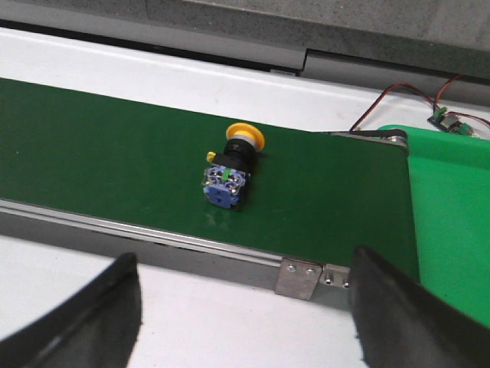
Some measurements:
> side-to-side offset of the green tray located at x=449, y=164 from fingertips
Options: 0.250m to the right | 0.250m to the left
0.250m to the right
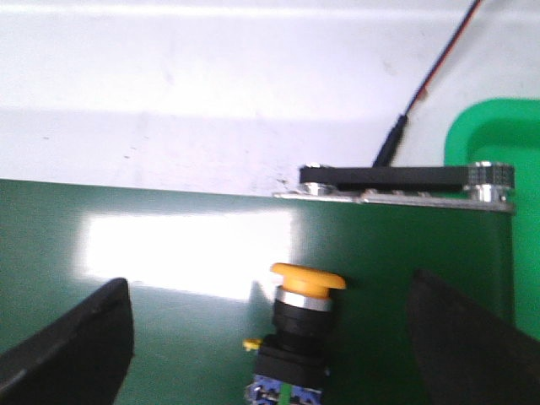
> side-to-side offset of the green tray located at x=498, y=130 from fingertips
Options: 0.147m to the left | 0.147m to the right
0.147m to the right
